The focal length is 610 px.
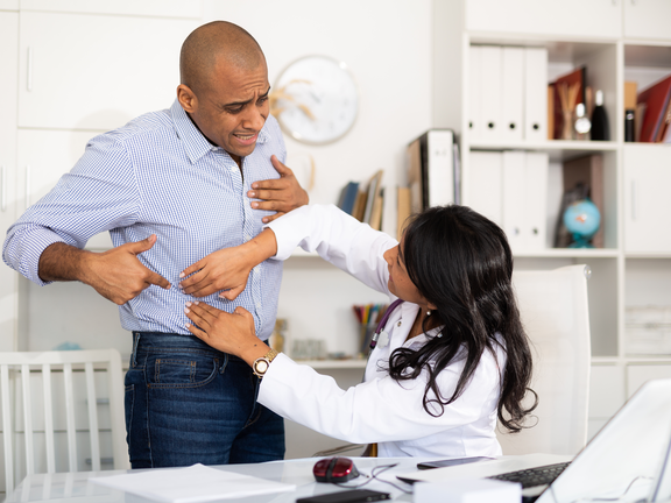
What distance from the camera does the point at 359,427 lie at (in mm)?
1182

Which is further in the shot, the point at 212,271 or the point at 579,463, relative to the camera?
the point at 212,271

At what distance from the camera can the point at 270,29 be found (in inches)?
102

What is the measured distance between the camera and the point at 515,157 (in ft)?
8.12

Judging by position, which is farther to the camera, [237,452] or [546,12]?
[546,12]

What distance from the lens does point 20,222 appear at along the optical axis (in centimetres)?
130

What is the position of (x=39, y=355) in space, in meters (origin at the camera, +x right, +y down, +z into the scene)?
(-0.95, 0.34, 1.95)

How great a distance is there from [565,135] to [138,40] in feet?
5.64

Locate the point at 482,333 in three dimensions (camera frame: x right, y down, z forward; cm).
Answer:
(29, 16, 122)

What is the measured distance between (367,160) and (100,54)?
114cm

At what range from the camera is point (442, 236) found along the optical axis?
1227 mm

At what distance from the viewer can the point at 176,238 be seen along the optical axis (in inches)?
54.7

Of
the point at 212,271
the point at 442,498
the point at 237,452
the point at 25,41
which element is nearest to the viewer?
the point at 442,498

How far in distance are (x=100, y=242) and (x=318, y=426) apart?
1.37 metres

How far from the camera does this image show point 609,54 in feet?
8.31

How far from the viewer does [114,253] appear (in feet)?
4.03

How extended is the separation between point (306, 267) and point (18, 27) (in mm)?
1406

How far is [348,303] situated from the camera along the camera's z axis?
2.66 m

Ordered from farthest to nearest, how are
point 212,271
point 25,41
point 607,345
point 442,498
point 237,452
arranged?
point 607,345, point 25,41, point 237,452, point 212,271, point 442,498

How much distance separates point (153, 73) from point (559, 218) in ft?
5.92

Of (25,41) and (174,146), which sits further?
(25,41)

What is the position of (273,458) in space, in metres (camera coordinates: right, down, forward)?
(-0.16, 0.52, 1.54)

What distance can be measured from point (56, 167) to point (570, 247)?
2.06 m
